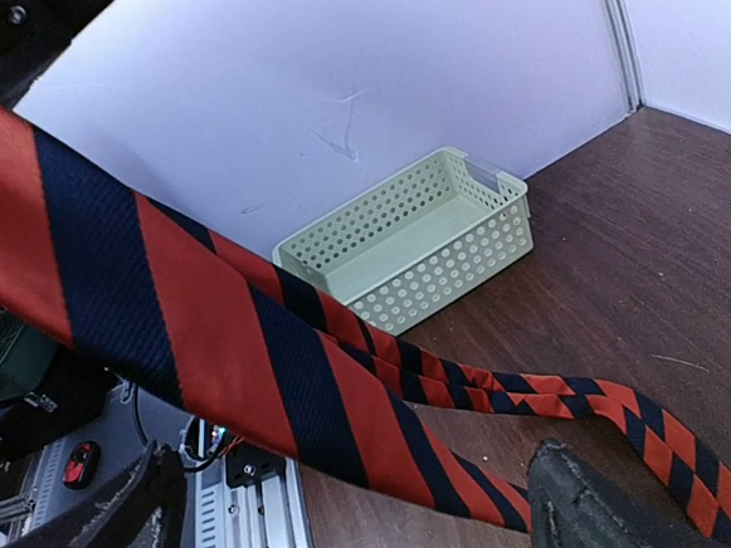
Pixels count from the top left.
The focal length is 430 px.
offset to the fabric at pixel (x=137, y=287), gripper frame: left by 4 centimeters, up by 5 centimeters and forward by 0 centimeters
